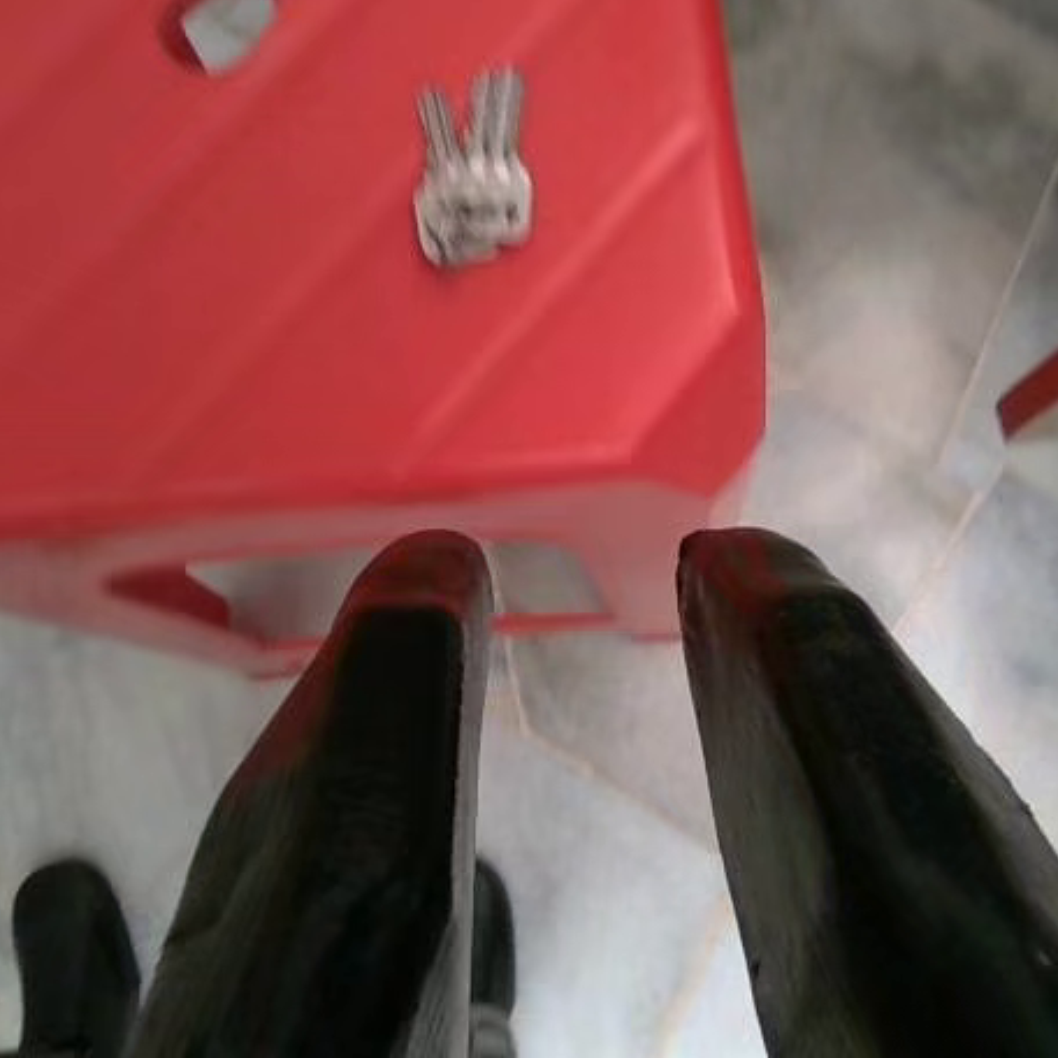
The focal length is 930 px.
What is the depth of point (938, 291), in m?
0.680
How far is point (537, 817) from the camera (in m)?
0.628
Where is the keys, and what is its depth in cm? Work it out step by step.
Position in the image: (472, 170)
Opposite edges: (423, 173), (522, 162)
Size in the image = √((522 − 423)² + (173 − 162)²) = 100 px
True size ≈ 2.5 cm
Depth = focal length × true size / size in the image = 930 × 2.5 / 100 = 23.2 cm
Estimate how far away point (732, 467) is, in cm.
23.8
